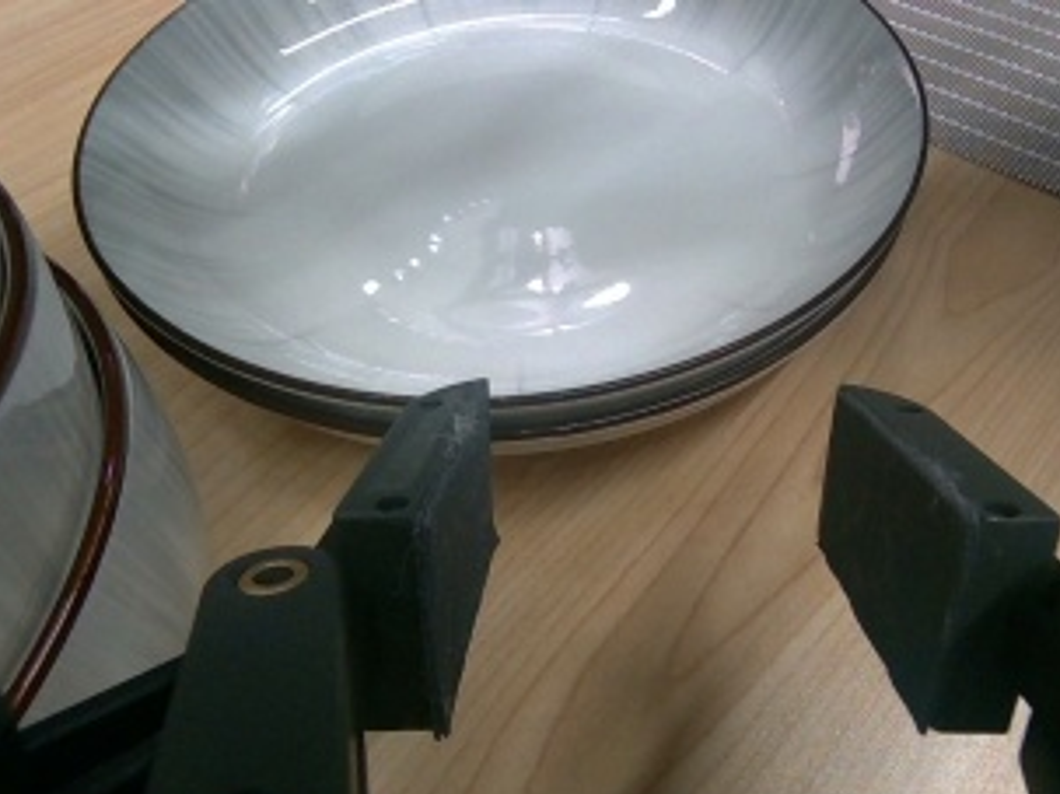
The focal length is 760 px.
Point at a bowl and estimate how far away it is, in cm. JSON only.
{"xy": [561, 201], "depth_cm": 18.6}
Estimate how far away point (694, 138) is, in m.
0.195
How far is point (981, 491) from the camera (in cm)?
7.2
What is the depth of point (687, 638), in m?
0.136
